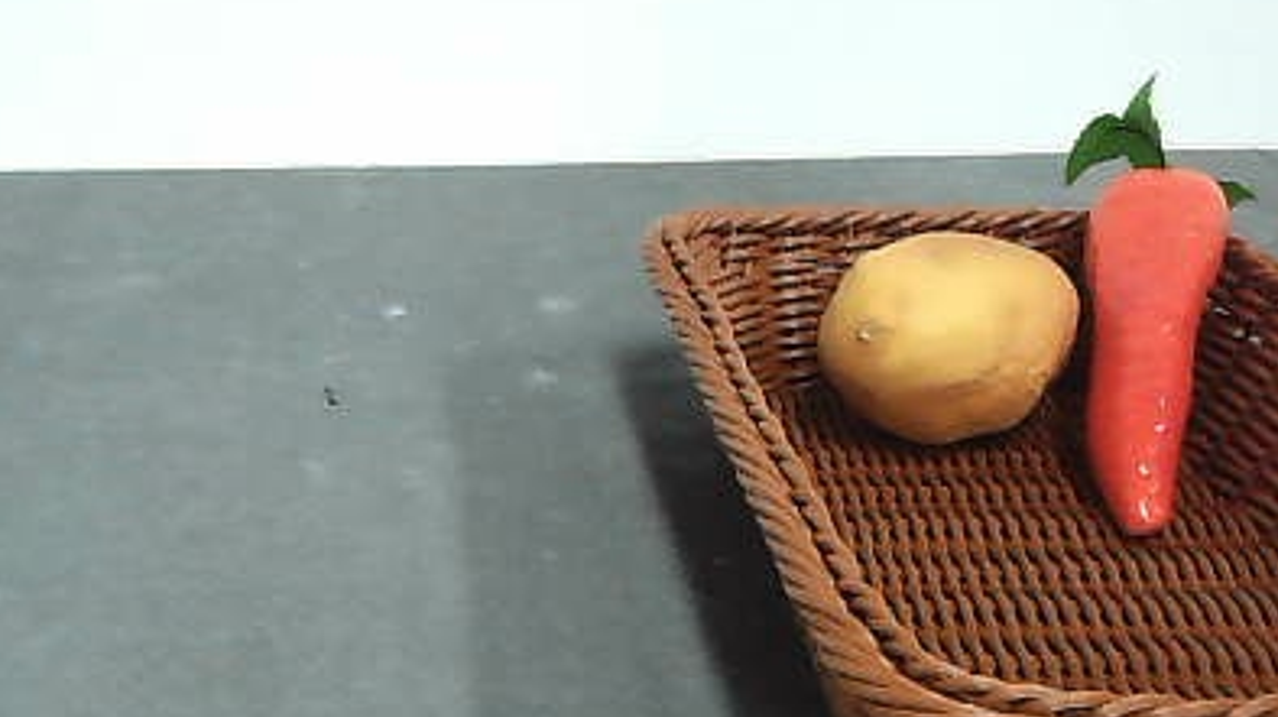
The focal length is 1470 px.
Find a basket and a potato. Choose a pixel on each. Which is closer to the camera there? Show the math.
Basket: at (1091, 712), depth ≈ 25.4 cm
Potato: at (945, 329), depth ≈ 41.2 cm
Compare the depths: 25.4 < 41.2
Answer: basket
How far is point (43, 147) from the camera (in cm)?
71.7
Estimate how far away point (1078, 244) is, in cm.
47.9
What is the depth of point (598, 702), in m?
0.355
